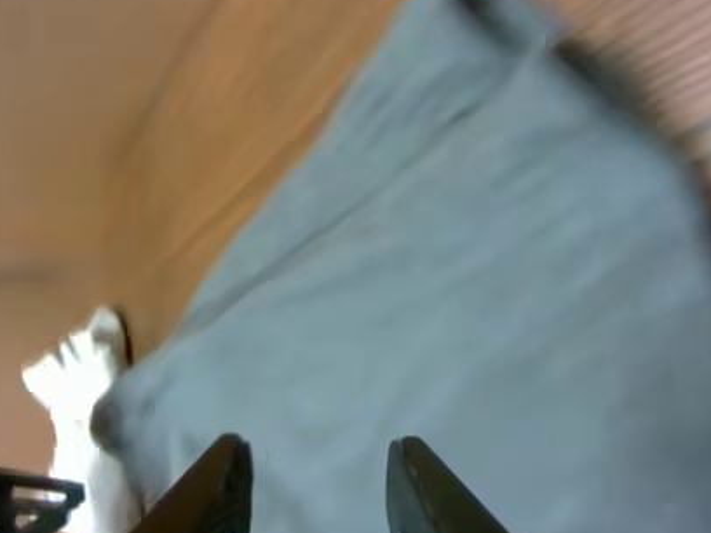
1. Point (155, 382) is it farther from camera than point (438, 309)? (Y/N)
Y
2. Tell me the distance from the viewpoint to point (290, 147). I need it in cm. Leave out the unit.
34.7
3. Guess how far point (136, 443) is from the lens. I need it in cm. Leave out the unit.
57.8
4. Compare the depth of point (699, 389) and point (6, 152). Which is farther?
point (6, 152)
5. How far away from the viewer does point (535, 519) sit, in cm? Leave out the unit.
22.0
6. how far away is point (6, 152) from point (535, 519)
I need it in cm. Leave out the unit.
60.2
